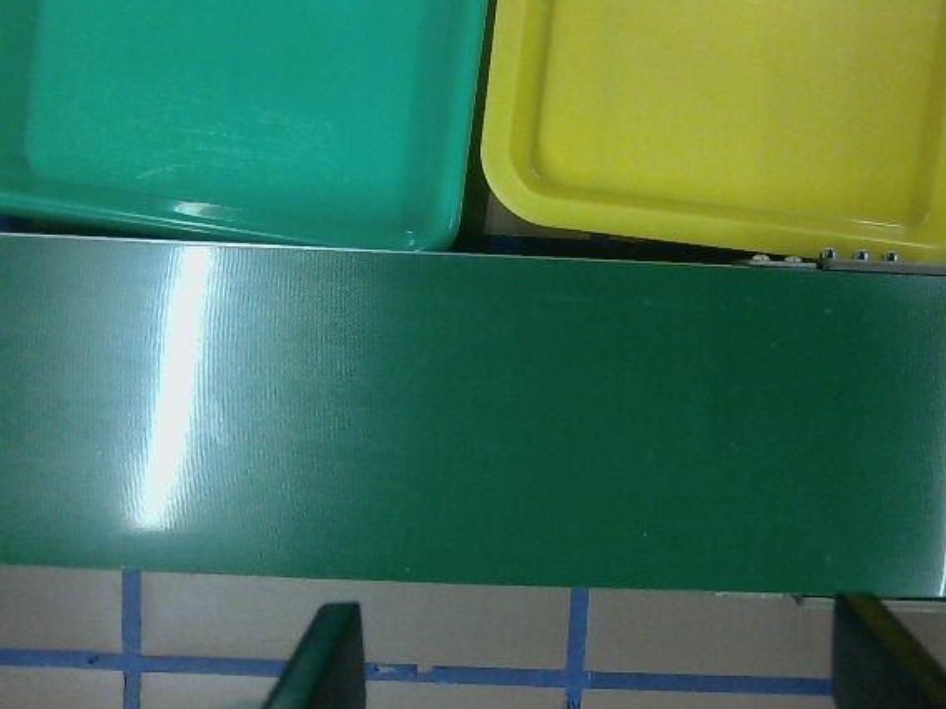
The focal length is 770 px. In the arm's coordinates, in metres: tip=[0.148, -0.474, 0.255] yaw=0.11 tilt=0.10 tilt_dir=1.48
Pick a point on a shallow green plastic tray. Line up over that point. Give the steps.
Shallow green plastic tray: at (238, 87)
Where the gripper would land: (555, 459)
Error right in the picture ≈ -0.158 m
Error up in the picture ≈ 0.187 m
Picture right, in the arm's axes = (cos(yaw), sin(yaw)) = (cos(0.11), sin(0.11)) = (0.994, 0.110)
Picture up, in the arm's axes = (-sin(yaw), cos(yaw)) = (-0.110, 0.994)
Move = error right × picture right + error up × picture up = -0.158 × (0.994, 0.110) + 0.187 × (-0.110, 0.994) = (-0.178, 0.168) m
Target = tip + move = (0.148, -0.474) + (-0.178, 0.168) = (-0.030, -0.306) m
Distance to move = √((-0.178)² + 0.168²) = 0.245 m
Lined up before the move (within 0.02 m)? 0.245 ≥ 0.02, so no
